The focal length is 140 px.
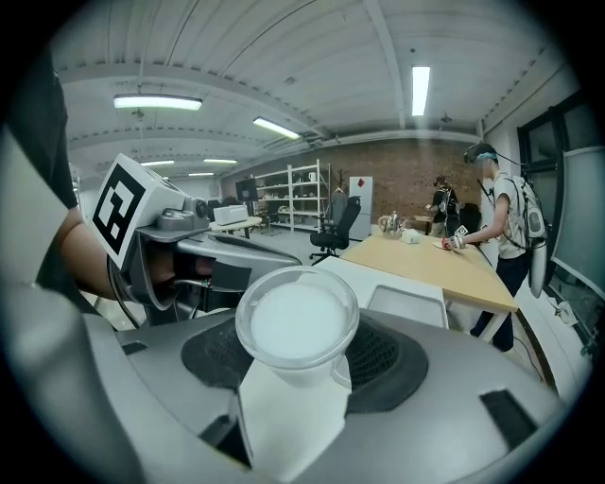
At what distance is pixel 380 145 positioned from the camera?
285.6cm

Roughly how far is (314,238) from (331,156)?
2.829 meters

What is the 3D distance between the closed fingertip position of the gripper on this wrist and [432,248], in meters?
1.293

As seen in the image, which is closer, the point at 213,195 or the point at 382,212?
the point at 382,212

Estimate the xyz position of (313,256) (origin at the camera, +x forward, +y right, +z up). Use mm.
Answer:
(2603, 226, -345)

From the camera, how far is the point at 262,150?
4723 millimetres

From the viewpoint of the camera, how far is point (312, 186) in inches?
163.07

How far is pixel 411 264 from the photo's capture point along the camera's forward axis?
69.3cm

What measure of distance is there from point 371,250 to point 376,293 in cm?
50.7

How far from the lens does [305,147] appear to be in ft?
12.889

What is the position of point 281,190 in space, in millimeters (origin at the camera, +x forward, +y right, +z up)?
(4703, -673, 1616)

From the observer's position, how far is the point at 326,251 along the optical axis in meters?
2.455

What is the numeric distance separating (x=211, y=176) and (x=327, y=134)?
17.965 feet

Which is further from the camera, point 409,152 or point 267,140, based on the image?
point 267,140

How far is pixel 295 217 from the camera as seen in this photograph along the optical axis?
189.31 inches

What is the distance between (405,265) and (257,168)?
642.6cm

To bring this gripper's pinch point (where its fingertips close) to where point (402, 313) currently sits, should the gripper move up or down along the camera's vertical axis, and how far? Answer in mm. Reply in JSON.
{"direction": "down", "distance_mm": 190}

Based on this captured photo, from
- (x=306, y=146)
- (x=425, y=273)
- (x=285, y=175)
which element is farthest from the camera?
(x=285, y=175)

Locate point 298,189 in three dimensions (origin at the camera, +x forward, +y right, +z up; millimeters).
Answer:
(4420, -89, 1544)

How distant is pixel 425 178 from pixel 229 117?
4.453m

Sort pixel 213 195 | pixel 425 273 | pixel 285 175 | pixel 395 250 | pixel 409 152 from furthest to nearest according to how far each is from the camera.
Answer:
pixel 213 195 → pixel 285 175 → pixel 409 152 → pixel 395 250 → pixel 425 273

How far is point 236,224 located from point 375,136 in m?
3.445

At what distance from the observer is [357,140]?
2931 mm

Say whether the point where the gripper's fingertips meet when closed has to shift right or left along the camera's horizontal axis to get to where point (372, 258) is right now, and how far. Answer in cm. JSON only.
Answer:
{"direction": "right", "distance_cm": 43.7}

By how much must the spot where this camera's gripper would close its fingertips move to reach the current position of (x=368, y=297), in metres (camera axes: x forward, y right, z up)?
(0.378, 0.258, -0.169)

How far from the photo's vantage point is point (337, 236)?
2.130 m

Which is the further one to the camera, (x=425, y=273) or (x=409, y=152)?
(x=409, y=152)
